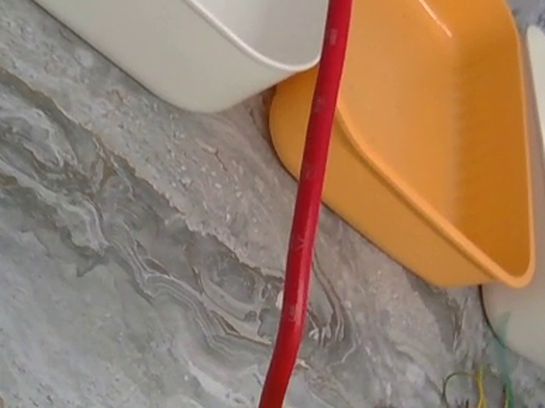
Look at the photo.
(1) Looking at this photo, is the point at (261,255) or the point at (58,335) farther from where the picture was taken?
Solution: The point at (261,255)
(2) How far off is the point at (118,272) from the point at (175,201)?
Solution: 55 millimeters
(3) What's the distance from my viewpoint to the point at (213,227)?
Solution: 311 millimeters
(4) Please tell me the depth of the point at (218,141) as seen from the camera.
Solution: 336 millimeters
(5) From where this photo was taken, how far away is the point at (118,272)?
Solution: 260 millimeters
